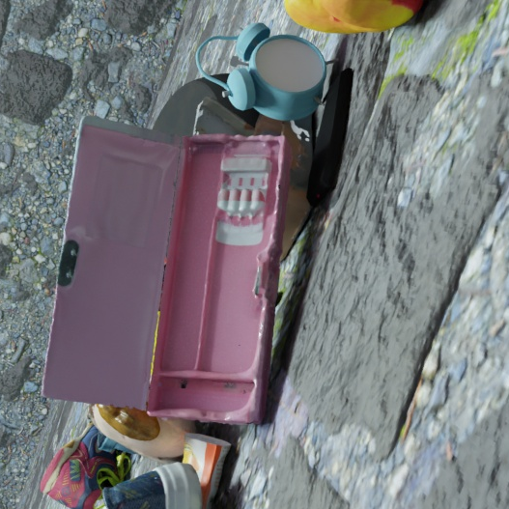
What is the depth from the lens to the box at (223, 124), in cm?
81.0
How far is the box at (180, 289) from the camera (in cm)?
69.9
